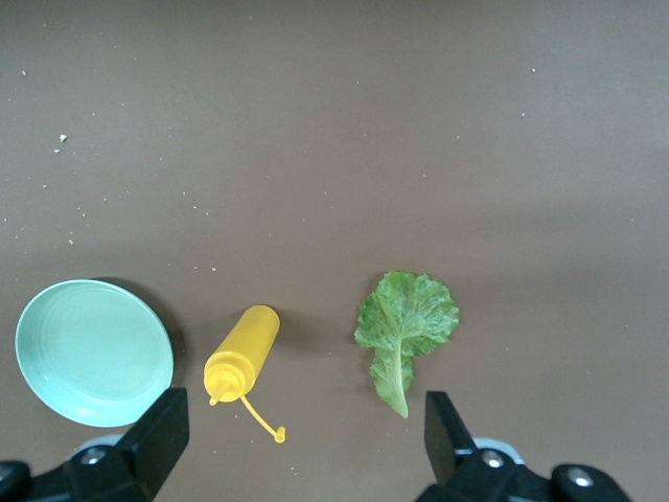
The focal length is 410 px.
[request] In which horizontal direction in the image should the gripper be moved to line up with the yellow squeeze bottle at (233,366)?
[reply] Left.
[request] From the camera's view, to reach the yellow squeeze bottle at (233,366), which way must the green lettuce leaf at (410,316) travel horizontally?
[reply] Left.
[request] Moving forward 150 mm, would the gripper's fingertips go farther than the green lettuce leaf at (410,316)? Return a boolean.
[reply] False
